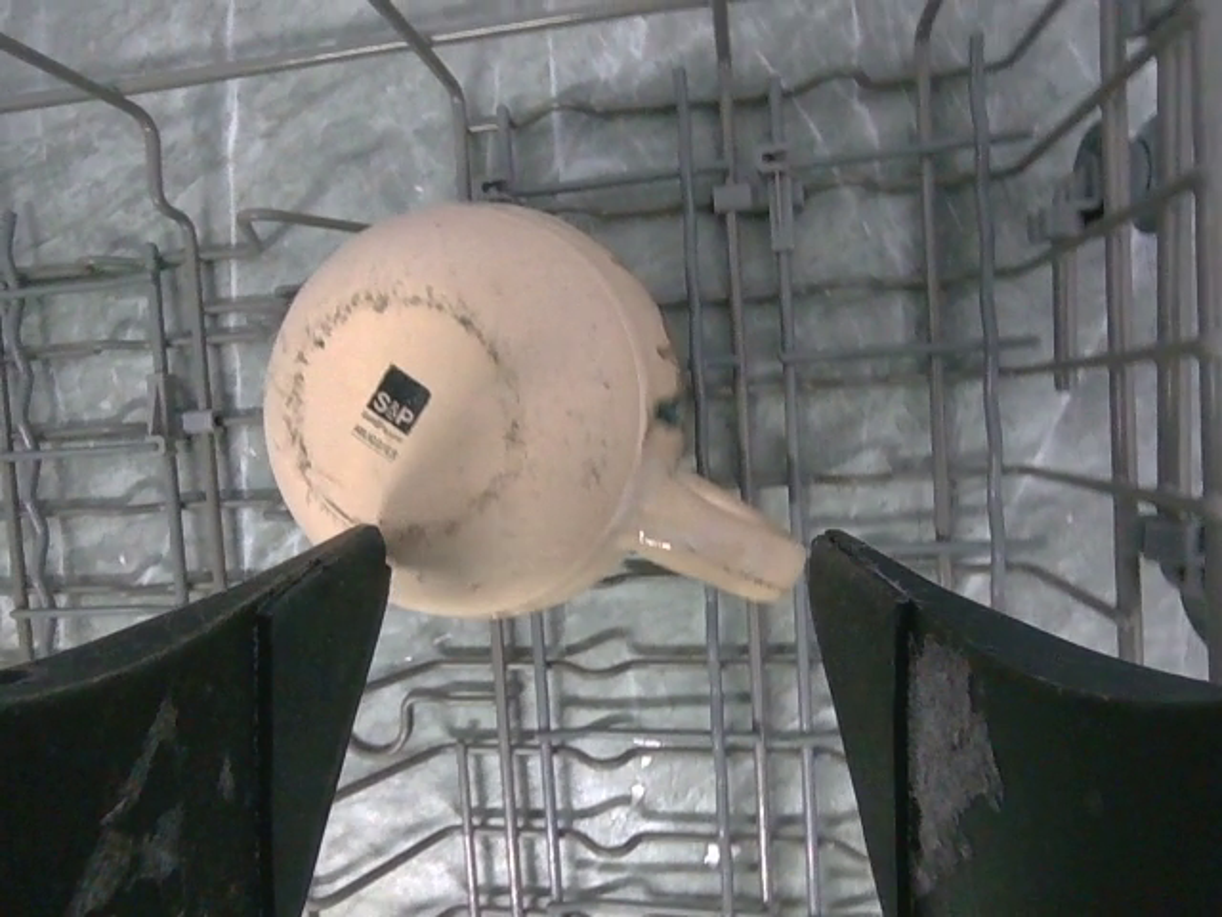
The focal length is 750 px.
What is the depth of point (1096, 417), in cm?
22.2
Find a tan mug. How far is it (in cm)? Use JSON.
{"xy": [472, 396], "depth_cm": 14.8}
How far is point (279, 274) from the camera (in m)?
0.26
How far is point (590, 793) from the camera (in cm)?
25.5
